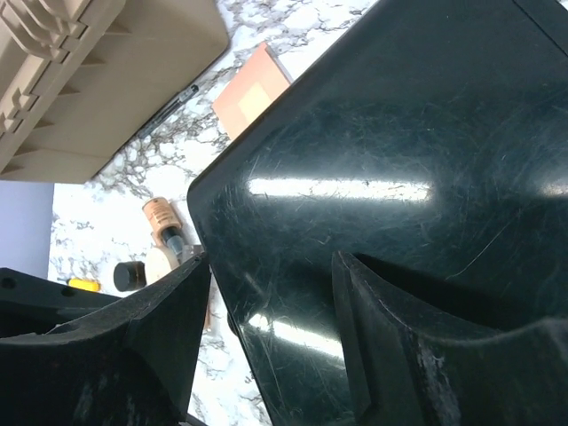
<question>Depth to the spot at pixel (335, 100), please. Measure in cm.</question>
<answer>15.8 cm</answer>
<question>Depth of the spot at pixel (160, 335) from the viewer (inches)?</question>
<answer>3.6 in</answer>
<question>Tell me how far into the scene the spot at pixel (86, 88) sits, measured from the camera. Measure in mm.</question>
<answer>423 mm</answer>
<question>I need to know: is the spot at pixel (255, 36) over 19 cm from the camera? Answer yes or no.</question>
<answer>yes</answer>
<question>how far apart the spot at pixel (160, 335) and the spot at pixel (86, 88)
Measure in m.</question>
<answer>0.438 m</answer>
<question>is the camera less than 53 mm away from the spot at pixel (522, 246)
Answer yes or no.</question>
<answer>no</answer>
